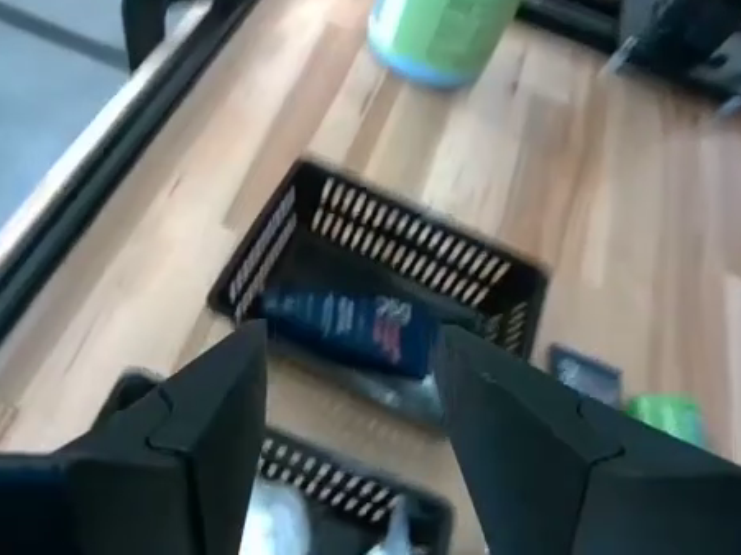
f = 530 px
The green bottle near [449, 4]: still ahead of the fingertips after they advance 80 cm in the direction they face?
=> No.
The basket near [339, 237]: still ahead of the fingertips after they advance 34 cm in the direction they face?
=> No.
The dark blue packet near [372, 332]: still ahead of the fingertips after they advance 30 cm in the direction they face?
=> No.
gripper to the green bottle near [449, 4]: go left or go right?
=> Looks like right.
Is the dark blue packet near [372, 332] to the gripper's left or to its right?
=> Hmm, right.
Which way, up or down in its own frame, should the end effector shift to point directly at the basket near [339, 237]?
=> For pointing at the basket near [339, 237], the required vertical shift in the end effector's frame is down.
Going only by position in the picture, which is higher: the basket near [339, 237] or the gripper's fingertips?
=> In the picture, the basket near [339, 237] appears higher than the gripper's fingertips.
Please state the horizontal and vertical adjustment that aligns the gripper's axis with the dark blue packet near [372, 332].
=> It's 2.7 cm to the right and 8.3 cm down in the gripper's frame.
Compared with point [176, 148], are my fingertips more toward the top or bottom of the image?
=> The fingertips are closer to the bottom edge than point [176, 148].
